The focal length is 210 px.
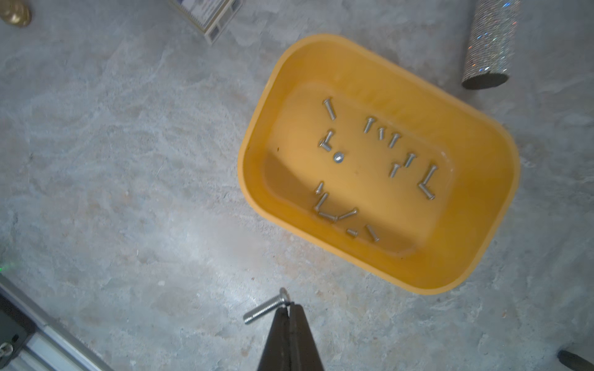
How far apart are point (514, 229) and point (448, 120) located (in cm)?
17.7

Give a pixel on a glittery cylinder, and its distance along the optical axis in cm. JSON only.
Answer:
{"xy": [489, 45], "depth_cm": 21.7}

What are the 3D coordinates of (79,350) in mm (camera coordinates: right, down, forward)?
(-279, 191, 277)

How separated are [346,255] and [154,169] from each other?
247 millimetres

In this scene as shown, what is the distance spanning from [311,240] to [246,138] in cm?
10.7

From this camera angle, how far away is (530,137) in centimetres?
25.3

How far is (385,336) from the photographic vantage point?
0.27 meters

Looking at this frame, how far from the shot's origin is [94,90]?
256 mm

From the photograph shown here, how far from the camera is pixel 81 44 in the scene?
25.1 centimetres

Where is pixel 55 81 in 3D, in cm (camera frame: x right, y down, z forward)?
(-28.4, -13.2, 25.5)

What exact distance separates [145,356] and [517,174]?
18.51 inches

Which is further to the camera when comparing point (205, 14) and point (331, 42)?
point (205, 14)

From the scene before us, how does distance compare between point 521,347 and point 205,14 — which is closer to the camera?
point 205,14

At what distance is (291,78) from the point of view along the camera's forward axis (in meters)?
0.23

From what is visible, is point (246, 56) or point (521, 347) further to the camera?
point (521, 347)

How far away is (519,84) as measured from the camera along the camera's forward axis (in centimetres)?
24.9

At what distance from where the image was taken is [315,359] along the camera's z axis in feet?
0.21

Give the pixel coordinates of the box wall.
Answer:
(256, 180)

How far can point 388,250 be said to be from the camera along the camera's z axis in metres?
0.26
